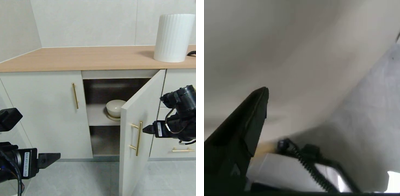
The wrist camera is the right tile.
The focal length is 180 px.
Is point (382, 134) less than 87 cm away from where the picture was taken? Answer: Yes.
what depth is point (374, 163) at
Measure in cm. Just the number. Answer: 68.0
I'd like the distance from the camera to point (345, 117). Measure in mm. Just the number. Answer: 723
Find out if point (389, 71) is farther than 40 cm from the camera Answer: Yes.
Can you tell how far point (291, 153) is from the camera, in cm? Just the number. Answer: 53.9
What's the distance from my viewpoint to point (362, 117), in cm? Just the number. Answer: 70.3
